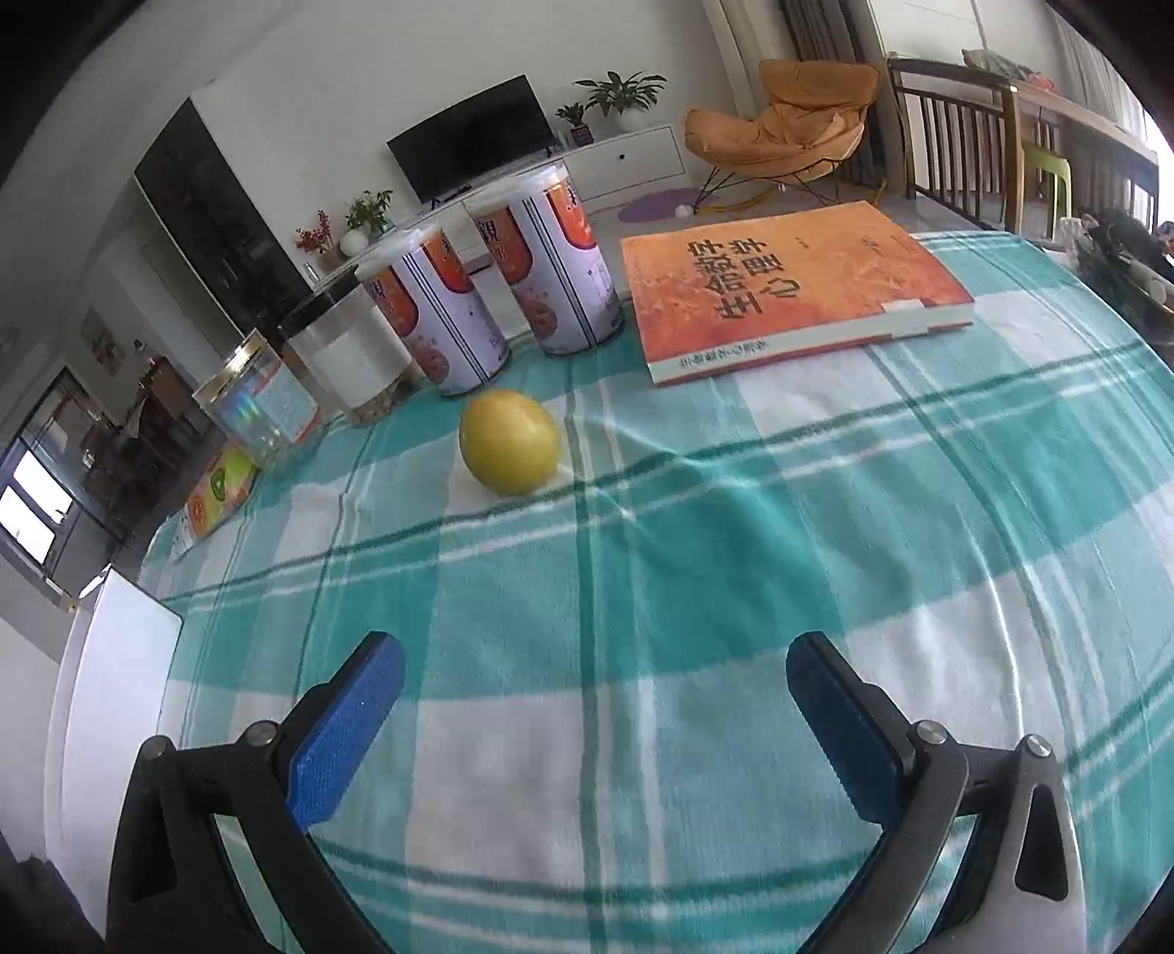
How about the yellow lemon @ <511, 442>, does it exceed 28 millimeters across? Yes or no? yes
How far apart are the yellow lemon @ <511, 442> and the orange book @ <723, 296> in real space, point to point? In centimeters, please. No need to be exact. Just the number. 15
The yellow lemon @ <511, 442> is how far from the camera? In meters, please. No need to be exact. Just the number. 0.20
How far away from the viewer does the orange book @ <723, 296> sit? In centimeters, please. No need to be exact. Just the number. 23
